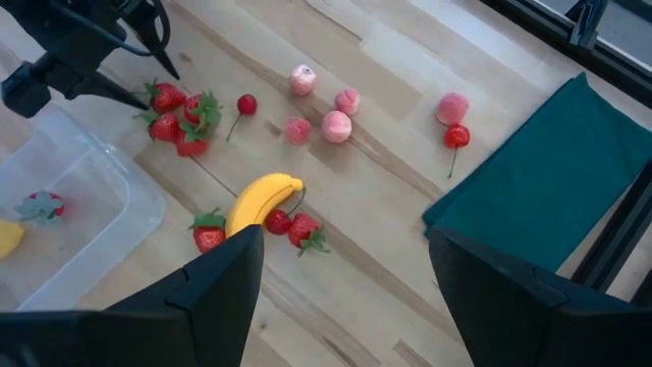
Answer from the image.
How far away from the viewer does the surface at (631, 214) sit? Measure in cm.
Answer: 32.5 cm.
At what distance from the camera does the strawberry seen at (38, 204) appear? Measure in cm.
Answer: 36.2 cm.
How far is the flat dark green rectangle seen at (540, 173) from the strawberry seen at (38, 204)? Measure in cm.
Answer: 54.0 cm.
